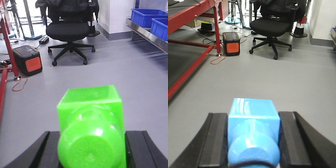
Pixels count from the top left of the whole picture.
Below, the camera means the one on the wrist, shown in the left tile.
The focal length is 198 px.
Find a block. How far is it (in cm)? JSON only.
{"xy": [89, 113], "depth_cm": 9.1}
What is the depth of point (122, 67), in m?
2.36
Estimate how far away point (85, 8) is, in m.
2.39
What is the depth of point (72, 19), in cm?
256.2
